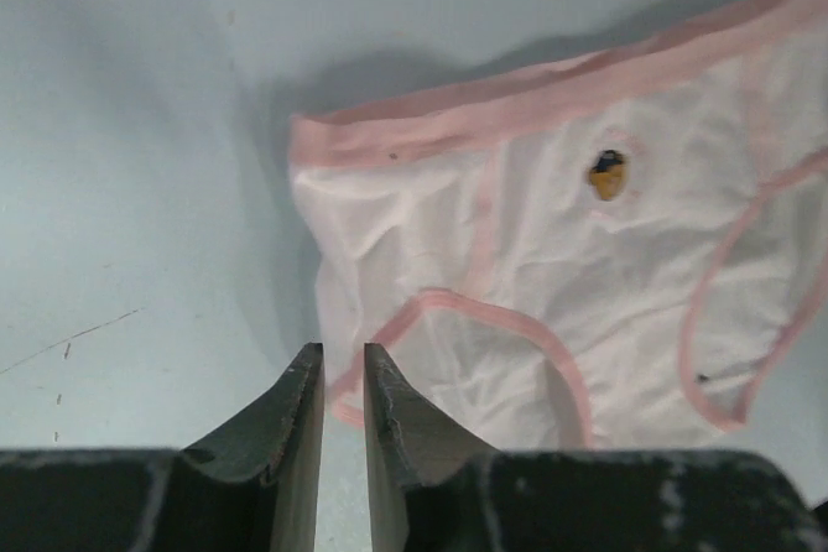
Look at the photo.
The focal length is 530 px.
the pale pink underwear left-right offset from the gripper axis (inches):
right 3.8
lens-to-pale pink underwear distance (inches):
9.0
